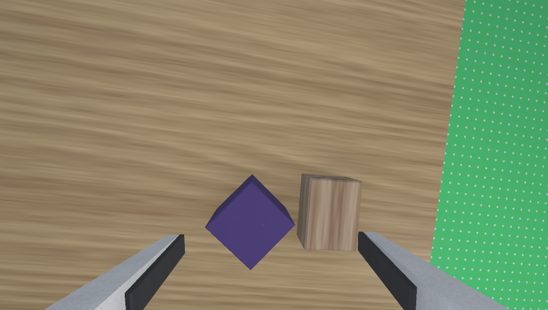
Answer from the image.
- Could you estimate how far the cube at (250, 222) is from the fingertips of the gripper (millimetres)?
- 39mm.
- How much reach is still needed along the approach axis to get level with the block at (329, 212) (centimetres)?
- 5.4cm.
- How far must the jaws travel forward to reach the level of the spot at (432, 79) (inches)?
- 3.9in.
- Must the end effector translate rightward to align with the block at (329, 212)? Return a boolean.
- True
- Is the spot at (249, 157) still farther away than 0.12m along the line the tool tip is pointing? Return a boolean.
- False
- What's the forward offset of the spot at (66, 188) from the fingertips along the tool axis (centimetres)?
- 6.7cm.
